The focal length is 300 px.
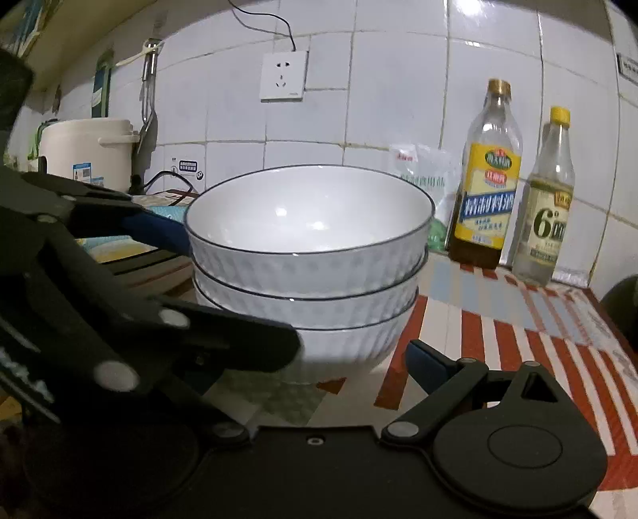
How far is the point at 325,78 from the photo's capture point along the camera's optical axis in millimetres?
406

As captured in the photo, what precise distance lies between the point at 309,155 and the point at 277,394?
417 mm

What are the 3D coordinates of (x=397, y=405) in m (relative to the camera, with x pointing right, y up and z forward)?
(0.044, -0.069, 0.144)

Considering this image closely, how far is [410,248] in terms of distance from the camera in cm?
9.8

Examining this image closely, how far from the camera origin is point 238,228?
0.159 m

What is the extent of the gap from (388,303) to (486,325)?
174 millimetres

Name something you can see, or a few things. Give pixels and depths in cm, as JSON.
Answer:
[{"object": "rice cooker", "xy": [84, 152], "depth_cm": 45.0}]

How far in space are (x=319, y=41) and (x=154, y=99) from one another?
17.79 inches

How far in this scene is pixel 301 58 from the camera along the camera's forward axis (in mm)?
401

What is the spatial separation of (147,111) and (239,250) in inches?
29.65

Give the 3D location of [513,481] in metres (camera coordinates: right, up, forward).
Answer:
(0.035, -0.036, 0.033)

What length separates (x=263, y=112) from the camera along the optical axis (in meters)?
0.473

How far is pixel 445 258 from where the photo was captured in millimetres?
368

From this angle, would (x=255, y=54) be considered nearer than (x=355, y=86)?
No

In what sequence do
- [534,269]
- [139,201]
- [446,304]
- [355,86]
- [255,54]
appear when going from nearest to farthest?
1. [446,304]
2. [534,269]
3. [355,86]
4. [255,54]
5. [139,201]

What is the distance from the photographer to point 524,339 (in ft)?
0.674

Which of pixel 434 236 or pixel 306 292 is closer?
pixel 306 292

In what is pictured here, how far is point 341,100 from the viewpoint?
0.412 m
